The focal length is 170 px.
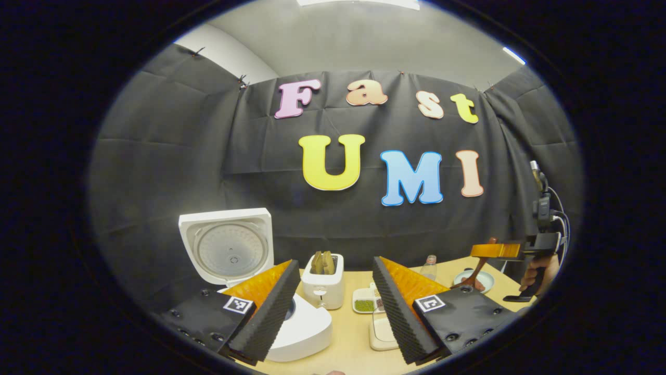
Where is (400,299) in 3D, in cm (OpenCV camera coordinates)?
(3.9, 7.3, 7.2)

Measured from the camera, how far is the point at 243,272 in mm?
407

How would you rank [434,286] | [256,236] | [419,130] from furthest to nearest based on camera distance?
[419,130] > [256,236] > [434,286]

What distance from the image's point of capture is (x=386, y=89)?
0.84 m

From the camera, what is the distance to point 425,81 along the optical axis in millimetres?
800

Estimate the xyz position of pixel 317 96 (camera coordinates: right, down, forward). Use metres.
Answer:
(-0.102, -0.680, 0.897)

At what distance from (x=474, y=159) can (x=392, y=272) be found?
1085mm

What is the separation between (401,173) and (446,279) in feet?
2.23

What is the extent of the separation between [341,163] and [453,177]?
66.9cm

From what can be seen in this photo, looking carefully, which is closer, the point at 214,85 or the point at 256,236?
the point at 256,236

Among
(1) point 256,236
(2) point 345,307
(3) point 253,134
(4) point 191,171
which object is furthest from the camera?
(3) point 253,134

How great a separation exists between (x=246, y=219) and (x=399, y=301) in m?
0.41

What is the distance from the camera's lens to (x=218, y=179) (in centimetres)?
85.0

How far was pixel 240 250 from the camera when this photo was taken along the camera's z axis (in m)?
0.40

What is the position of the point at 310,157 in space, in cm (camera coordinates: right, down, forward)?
(-12.4, -20.5, 88.0)

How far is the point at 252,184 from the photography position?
903 mm

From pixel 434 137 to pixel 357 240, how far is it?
814mm

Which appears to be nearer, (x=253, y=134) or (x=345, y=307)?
(x=345, y=307)

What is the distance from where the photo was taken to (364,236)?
2.799 feet

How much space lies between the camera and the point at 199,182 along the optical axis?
71.0 centimetres

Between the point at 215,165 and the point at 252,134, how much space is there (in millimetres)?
325

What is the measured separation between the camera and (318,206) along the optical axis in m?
0.88

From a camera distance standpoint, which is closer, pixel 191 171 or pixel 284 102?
pixel 191 171
